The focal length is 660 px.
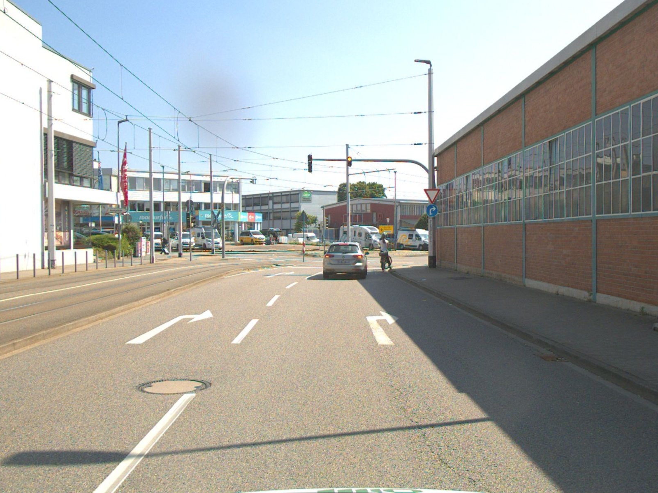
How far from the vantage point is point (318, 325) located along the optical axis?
1219 cm

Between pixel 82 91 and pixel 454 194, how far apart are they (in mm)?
23488

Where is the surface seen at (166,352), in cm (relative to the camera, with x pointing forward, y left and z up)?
(926, 226, -141)

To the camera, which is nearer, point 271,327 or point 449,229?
point 271,327

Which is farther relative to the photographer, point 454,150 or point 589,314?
point 454,150

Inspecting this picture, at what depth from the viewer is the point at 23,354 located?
9.11 metres

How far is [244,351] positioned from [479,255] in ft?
55.5

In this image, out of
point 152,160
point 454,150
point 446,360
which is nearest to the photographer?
point 446,360

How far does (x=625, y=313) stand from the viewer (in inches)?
473

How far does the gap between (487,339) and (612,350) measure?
7.38 feet

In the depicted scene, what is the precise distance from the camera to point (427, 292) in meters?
20.0

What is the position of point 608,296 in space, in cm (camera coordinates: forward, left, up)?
(1348, -570, -96)

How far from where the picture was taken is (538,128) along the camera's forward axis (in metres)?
17.8

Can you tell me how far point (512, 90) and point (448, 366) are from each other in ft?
44.1

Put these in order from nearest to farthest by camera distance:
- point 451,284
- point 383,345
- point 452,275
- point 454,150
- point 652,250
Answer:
point 383,345
point 652,250
point 451,284
point 452,275
point 454,150

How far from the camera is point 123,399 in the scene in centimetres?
651

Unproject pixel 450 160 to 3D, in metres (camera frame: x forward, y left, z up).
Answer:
(30.31, -5.55, 3.77)

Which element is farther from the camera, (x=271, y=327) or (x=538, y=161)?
(x=538, y=161)

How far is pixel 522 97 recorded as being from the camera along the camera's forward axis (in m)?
19.2

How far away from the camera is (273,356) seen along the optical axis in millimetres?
9027

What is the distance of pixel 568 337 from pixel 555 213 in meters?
7.39

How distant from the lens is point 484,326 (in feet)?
39.4

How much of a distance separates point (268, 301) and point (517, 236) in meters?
7.96
